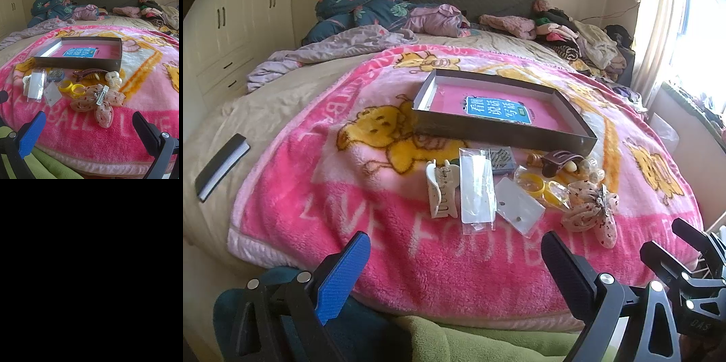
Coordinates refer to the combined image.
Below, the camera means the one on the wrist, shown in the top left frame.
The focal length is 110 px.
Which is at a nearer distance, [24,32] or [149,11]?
[24,32]

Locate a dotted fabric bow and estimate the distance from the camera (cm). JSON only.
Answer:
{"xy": [98, 100], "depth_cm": 20.7}

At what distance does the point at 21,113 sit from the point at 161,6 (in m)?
2.33

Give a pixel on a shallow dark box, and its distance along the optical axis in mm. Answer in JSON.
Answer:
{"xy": [79, 63], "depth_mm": 308}

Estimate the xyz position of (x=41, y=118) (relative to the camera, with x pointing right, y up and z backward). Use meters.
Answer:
(-0.049, -0.029, -0.097)

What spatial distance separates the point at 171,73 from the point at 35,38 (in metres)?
1.02

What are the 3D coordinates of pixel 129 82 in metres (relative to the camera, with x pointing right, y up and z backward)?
(0.107, 0.018, -0.273)

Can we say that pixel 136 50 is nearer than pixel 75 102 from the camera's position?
No

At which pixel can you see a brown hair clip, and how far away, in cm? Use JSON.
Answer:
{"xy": [90, 73], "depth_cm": 27.0}

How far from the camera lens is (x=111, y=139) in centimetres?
18.6

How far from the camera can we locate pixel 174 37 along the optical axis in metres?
0.99

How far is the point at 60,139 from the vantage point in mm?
200

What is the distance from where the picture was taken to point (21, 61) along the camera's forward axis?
0.44 metres

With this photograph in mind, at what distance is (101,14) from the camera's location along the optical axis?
1.45m

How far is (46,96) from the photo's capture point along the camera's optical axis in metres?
0.26

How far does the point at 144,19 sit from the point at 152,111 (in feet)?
5.84

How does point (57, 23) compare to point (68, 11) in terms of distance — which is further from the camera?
point (68, 11)

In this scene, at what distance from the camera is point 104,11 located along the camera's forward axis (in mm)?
1520

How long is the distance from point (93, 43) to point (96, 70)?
0.25 metres

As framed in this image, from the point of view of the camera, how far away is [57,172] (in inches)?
6.61
